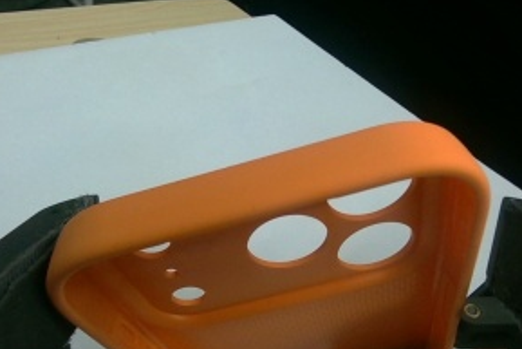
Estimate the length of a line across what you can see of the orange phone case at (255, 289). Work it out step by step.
Actual size: about 7.5 cm
Endpoints: (91, 335), (482, 227)
Apparent size = sqrt((482 - 91)^2 + (335 - 227)^2) = 406 px
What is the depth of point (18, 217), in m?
0.216
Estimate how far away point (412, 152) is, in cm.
6.1
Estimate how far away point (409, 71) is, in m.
0.972
